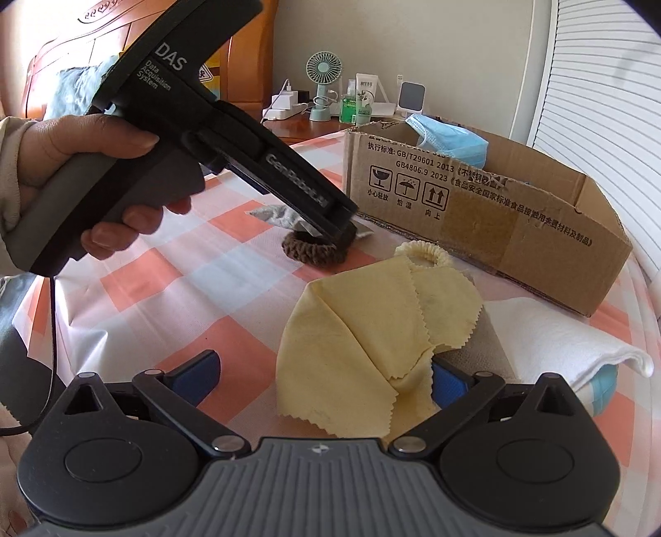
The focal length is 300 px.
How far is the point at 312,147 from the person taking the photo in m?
0.425

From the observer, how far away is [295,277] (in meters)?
0.216

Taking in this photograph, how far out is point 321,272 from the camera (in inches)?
8.71

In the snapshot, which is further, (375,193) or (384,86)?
(384,86)

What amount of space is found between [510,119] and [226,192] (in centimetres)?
99.3

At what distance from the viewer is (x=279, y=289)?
0.206m

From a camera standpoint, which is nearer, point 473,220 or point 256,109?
point 473,220

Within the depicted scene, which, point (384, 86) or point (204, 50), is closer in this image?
point (204, 50)

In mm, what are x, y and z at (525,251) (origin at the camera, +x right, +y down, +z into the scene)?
(157, -24, 196)

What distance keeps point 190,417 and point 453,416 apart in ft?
0.210

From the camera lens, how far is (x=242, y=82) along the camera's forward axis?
752 mm

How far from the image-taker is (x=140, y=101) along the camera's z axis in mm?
100

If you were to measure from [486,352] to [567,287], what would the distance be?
0.116 meters

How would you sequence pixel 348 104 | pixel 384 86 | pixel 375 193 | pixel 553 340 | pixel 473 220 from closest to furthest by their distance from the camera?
pixel 553 340 → pixel 473 220 → pixel 375 193 → pixel 348 104 → pixel 384 86

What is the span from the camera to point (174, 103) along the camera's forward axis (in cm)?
10.7

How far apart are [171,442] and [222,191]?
30.4 cm

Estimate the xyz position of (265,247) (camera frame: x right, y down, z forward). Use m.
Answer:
(-0.044, -0.029, 0.242)

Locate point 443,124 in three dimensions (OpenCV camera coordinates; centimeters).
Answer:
(14.2, -18.3, 30.0)

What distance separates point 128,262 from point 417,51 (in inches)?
39.74

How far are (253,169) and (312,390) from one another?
0.332ft

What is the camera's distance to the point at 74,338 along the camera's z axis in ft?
0.519

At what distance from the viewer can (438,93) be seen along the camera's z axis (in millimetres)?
815

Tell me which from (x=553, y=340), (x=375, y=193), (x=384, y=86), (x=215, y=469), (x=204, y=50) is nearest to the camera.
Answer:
(x=215, y=469)
